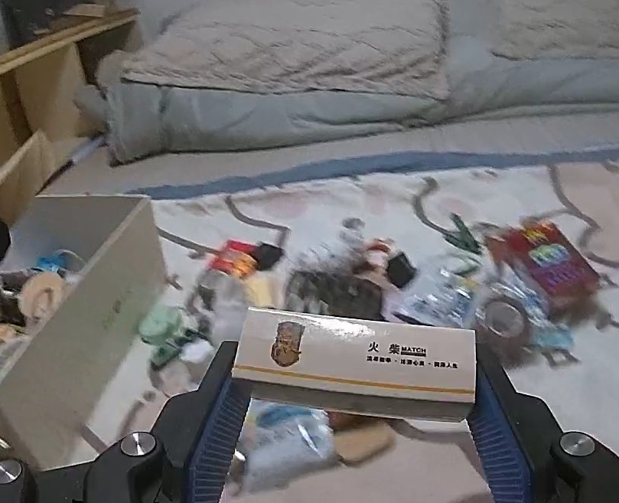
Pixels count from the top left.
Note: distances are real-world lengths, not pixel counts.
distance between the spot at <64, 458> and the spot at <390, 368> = 36.8 centimeters
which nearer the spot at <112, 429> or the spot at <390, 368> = The spot at <390, 368>
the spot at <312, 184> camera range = 63.3 centimeters
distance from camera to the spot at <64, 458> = 34.2 centimeters
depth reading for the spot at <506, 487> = 7.7 centimeters
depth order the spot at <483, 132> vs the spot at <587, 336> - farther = The spot at <483, 132>
